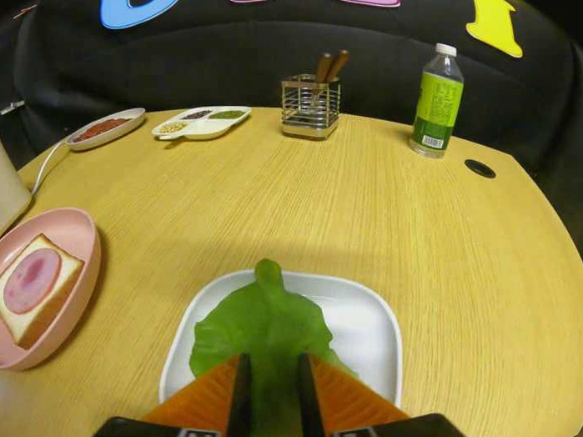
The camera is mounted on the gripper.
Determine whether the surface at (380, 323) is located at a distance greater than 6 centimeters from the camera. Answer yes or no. yes
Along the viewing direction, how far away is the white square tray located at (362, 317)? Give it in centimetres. 16.1 centimeters
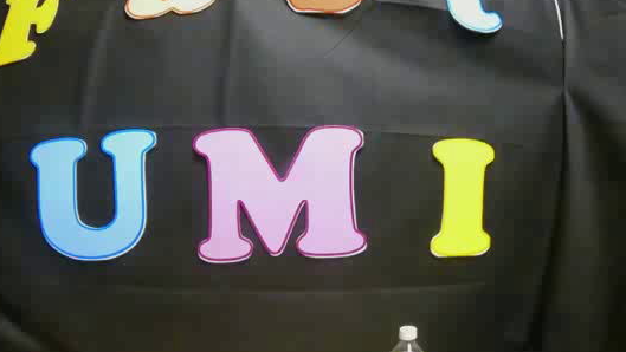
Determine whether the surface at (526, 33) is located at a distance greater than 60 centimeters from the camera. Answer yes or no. yes
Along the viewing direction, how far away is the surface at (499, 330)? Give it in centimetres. 80.4 centimeters
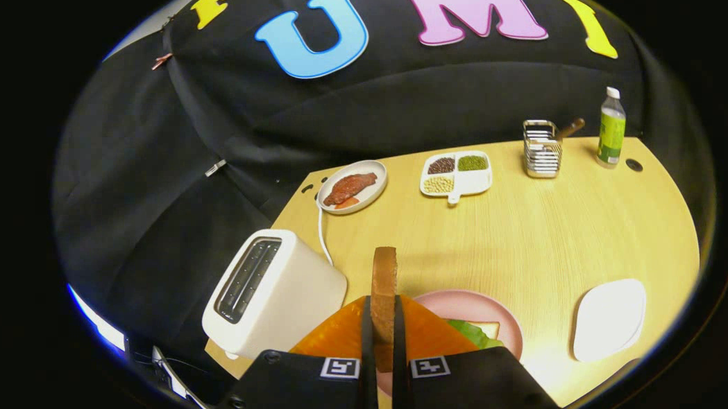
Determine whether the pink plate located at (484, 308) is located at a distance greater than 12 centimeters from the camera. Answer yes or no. yes
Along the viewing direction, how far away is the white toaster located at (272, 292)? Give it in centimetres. 20.3 centimeters
